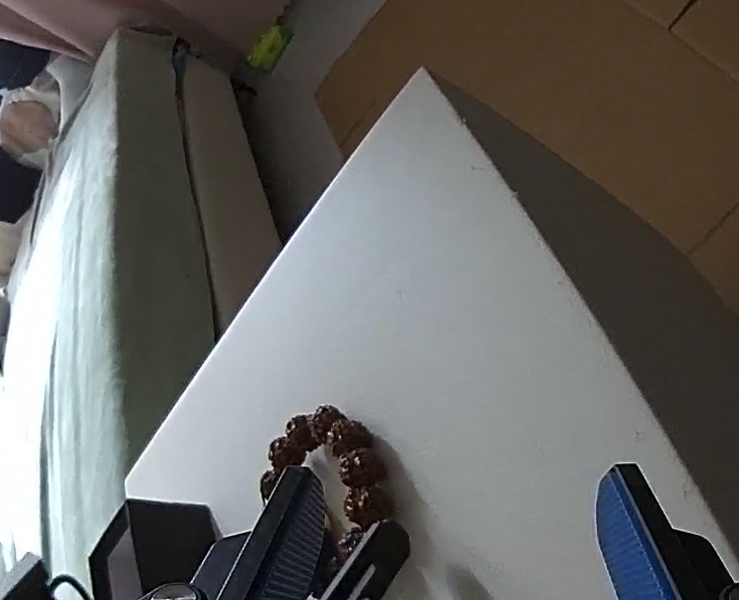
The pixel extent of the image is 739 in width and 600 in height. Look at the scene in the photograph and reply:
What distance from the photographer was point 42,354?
1007 millimetres

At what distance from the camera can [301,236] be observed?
0.364m

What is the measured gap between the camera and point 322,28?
1446 millimetres

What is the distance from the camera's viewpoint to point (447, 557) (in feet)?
0.743

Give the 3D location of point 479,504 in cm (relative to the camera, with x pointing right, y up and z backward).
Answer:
(4.0, -7.6, -22.1)

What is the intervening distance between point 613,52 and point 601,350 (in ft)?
2.325

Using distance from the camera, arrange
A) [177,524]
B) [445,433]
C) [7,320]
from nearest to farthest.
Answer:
[445,433]
[177,524]
[7,320]

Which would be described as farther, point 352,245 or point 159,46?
point 159,46

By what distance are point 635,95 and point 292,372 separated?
1.995 feet

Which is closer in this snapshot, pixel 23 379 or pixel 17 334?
pixel 23 379

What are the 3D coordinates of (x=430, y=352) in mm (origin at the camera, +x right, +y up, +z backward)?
(26, -22, -260)

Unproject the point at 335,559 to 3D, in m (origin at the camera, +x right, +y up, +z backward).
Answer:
(-0.018, -0.117, -0.264)

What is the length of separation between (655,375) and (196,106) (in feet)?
4.232

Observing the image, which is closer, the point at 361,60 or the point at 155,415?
the point at 155,415

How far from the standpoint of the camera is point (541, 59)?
2.797ft

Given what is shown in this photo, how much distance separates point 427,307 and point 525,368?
0.062m

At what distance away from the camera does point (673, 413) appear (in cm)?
18.1

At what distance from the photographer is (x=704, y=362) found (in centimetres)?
23.7

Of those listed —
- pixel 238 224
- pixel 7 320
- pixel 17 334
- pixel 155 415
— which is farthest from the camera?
pixel 7 320

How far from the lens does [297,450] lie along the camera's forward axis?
29.8 cm

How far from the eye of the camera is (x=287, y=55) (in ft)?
5.101

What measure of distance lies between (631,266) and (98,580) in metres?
0.410

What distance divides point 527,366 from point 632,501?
0.122 m
